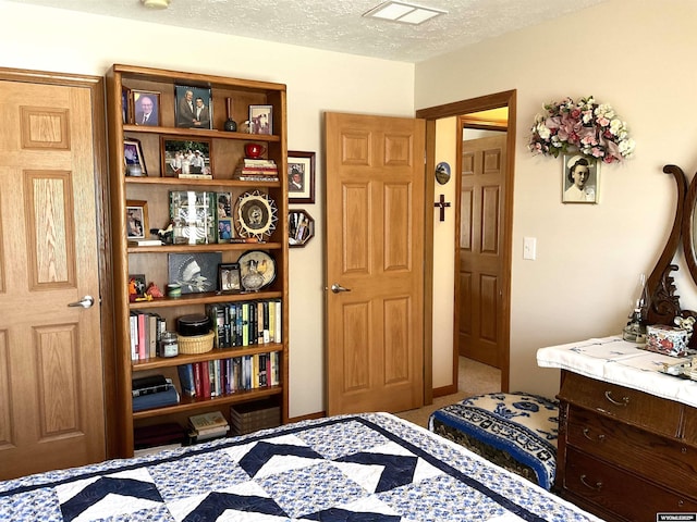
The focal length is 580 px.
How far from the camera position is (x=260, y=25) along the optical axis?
10.8ft

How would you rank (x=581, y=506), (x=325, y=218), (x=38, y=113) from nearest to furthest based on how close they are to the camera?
(x=581, y=506) < (x=38, y=113) < (x=325, y=218)

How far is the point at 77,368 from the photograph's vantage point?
10.5ft

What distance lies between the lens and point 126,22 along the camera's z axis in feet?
10.5

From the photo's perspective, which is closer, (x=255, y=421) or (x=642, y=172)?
(x=642, y=172)

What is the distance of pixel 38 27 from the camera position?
3.00 m

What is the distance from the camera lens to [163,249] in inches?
123

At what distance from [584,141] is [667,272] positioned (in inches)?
29.2

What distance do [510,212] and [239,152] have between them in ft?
5.55

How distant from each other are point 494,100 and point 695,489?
237 cm

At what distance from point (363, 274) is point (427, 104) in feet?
4.30

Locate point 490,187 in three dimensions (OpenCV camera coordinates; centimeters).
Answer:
(131, -68, 530)

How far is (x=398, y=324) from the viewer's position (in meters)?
4.11

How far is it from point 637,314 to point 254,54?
8.65 ft

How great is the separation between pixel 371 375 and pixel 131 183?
202 centimetres

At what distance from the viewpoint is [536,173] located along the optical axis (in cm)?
328

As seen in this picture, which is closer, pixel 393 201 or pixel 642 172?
pixel 642 172

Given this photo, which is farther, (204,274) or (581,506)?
(204,274)

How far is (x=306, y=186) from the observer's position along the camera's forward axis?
12.5 feet

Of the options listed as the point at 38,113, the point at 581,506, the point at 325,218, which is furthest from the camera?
the point at 325,218

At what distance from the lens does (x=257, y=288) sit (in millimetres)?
3514

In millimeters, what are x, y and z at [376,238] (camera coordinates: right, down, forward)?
(191, -153, 3959)

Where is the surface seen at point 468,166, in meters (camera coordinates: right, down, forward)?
(1.15, -0.90, 5.53)
